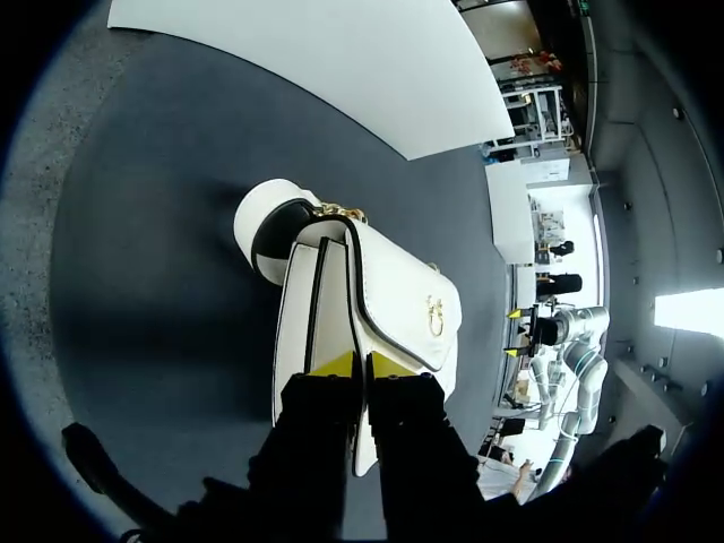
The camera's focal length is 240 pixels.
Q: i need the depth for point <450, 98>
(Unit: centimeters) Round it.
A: approximately 16cm
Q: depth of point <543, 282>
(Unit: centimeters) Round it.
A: approximately 363cm
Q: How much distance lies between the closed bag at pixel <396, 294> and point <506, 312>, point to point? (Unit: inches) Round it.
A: approximately 44in
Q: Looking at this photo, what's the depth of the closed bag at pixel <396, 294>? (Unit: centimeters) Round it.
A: approximately 13cm
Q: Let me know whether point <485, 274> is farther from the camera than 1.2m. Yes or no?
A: no
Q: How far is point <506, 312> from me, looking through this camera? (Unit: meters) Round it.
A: approximately 0.99m
